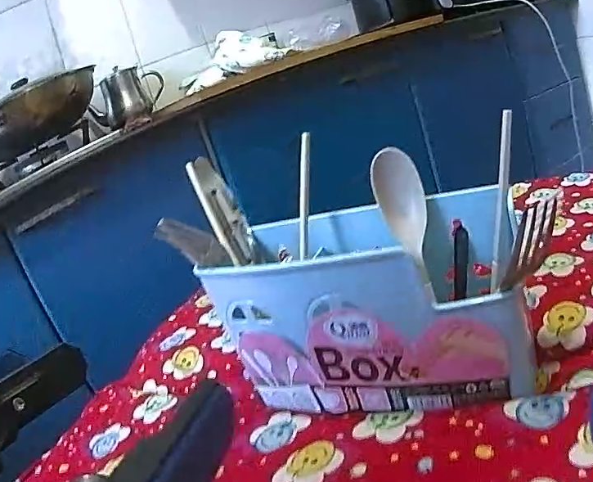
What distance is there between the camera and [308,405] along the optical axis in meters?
0.317

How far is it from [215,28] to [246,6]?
0.118m

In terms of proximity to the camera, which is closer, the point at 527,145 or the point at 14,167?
the point at 14,167

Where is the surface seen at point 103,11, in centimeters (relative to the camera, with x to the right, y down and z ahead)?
(-54.1, -59.3, 116.8)

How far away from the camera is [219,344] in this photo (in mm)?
445

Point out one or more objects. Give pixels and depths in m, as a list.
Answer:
- fork (532, 229): 0.207 m
- knife (217, 204): 0.345 m
- white spoon (405, 196): 0.282 m

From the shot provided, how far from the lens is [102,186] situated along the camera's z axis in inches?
30.53

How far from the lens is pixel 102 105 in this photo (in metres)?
1.176

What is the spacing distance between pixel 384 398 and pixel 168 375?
22.9cm

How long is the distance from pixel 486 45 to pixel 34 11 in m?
1.177

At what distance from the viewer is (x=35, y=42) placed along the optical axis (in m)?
1.098

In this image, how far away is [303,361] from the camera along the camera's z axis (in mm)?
295

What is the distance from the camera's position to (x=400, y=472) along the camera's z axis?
0.761 ft

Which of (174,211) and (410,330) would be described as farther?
(174,211)

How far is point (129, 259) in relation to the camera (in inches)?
31.96

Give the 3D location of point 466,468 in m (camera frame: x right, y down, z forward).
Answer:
(0.078, 0.112, 0.216)

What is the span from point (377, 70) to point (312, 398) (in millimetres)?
836
